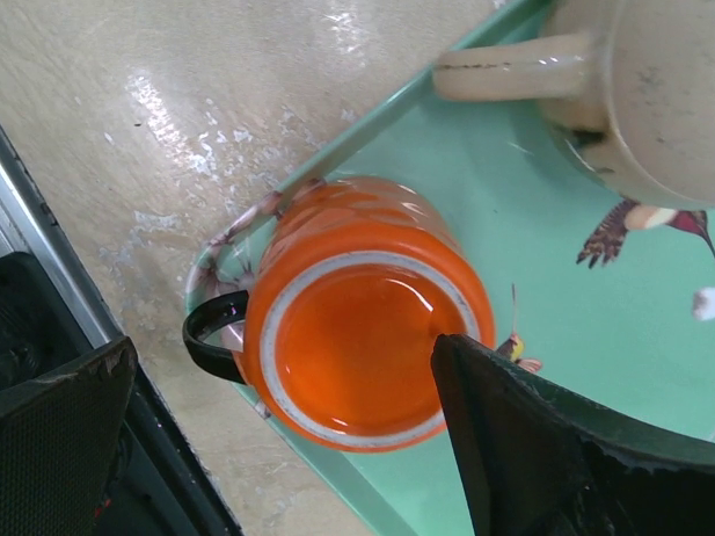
Would a rightward motion of the gripper carry it toward the mug near (658, 69)?
Answer:
Yep.
which way from the tray near (625, 291) are the jaws in the image, right or left?
Answer:
left
Would the fingertips overshoot the level of the mug near (658, 69) were the gripper moved 0.7 inches forward along its axis?
Answer:
Nope.
